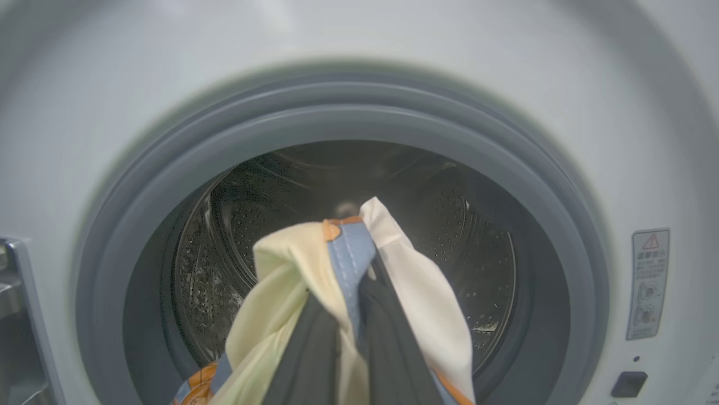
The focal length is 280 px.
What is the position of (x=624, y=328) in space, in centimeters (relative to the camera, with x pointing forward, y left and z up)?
(16.2, -16.7, -8.4)

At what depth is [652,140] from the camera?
0.127m

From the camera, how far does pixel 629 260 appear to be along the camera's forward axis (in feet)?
0.488

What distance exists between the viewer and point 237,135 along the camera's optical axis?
0.111 meters

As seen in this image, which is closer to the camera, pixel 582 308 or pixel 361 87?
pixel 361 87

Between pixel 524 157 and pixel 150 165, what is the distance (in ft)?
0.536

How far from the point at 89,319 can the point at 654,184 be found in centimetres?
30.5

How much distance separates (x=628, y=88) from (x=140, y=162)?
218mm

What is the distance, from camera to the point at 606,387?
0.572 ft

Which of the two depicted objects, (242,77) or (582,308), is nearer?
(242,77)

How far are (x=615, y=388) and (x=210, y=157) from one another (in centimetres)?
28.7

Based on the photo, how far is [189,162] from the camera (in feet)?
0.373

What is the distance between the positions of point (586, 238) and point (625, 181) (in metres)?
0.034

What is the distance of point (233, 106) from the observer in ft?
0.350

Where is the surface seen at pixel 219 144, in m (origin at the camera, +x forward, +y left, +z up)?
(0.112, 0.057, 0.021)

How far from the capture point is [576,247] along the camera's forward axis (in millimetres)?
140

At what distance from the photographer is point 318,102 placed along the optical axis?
4.29 inches

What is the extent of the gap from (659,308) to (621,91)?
142 millimetres

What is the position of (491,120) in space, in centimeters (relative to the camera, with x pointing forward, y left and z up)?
(11.6, -5.7, 3.2)

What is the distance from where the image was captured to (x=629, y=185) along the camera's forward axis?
0.135m
